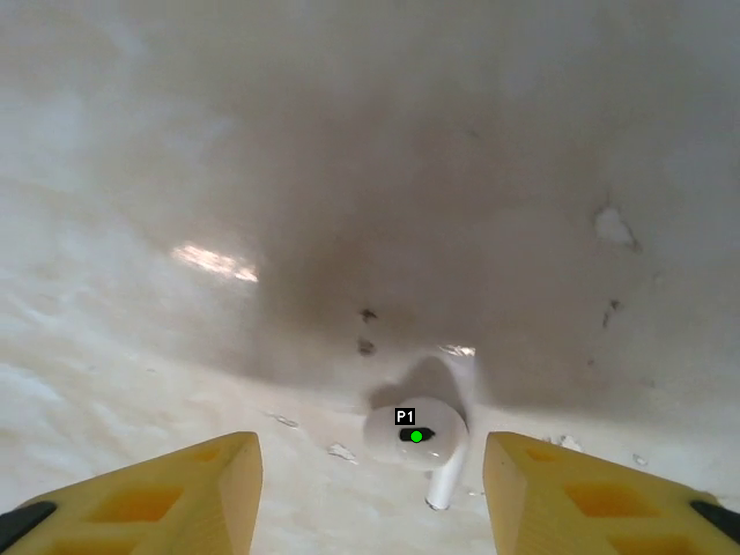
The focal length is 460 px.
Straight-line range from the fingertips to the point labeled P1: 1.1 cm.
